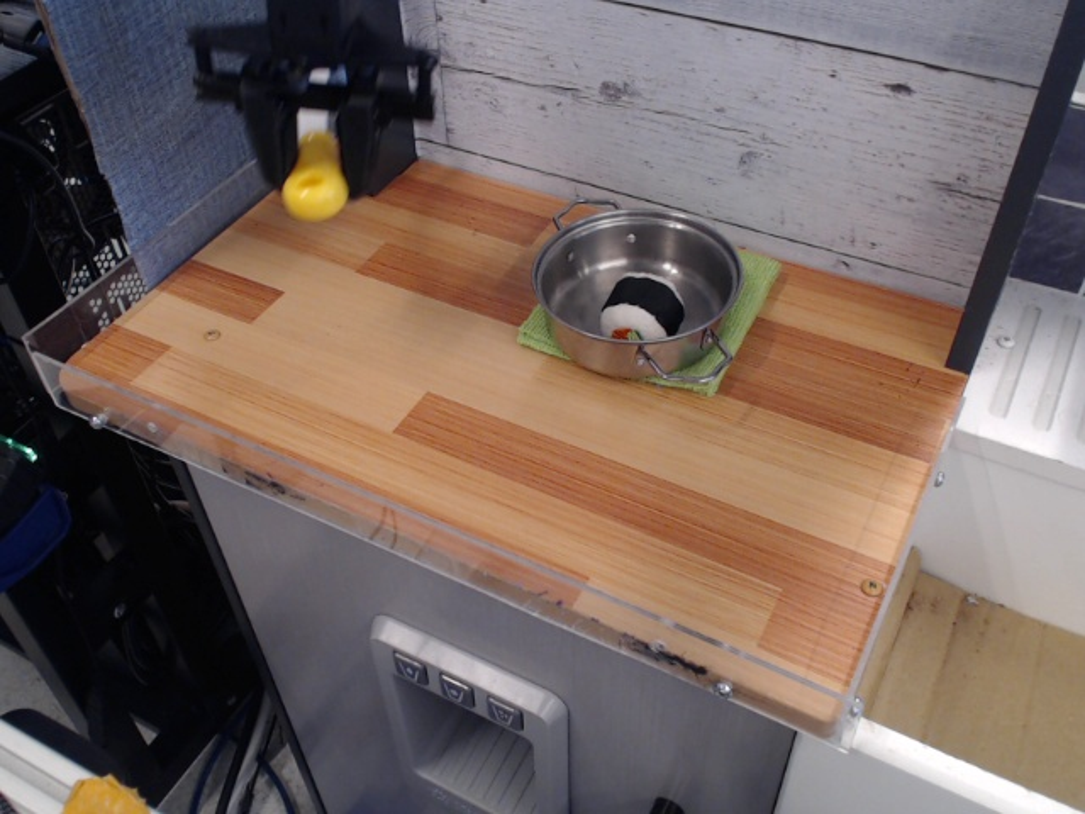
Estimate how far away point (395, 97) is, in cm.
43.6
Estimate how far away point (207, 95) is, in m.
0.439
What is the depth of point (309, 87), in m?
0.436
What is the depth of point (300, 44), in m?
0.413
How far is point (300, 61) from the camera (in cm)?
41.6
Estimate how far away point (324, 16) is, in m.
0.404
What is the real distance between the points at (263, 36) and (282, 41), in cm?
2.0
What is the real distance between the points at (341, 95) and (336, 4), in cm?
4.2
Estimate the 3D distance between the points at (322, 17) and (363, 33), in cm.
3.4
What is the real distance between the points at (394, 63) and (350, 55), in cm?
1.9
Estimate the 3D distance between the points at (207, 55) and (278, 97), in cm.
3.2
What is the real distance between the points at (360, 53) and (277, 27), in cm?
3.4
